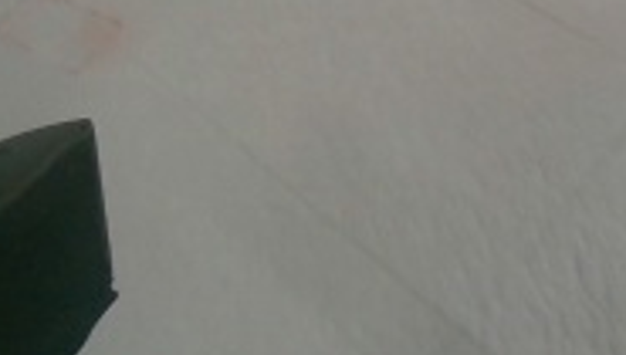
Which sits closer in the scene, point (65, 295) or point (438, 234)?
point (65, 295)

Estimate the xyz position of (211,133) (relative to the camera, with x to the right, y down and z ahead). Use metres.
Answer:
(-0.029, -0.013, 0.224)

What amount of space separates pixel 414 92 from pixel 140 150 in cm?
8.3

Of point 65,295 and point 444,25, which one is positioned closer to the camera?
point 65,295

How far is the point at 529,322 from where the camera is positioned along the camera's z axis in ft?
0.577

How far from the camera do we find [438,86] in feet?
0.701

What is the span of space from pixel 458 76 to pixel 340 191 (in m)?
0.050

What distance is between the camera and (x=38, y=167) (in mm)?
79

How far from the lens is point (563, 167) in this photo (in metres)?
0.193

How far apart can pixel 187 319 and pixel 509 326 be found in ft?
0.266

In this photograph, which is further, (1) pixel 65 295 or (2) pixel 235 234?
(2) pixel 235 234

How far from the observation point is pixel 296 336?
0.188 m

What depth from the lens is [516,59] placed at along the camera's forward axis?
21.2 cm

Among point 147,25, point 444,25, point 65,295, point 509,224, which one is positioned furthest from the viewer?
point 147,25

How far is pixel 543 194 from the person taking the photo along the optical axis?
190 mm

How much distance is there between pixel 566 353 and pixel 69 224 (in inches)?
5.02

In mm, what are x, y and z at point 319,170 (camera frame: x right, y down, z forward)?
(2, -2, 209)

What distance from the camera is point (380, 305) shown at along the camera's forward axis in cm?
18.7

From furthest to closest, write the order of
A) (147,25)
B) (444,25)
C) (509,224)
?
1. (147,25)
2. (444,25)
3. (509,224)

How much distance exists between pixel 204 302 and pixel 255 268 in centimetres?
1.5

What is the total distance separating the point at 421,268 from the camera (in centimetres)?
18.9

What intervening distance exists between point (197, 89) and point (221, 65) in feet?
0.035

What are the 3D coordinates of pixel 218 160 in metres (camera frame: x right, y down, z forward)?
(-0.027, -0.005, 0.218)
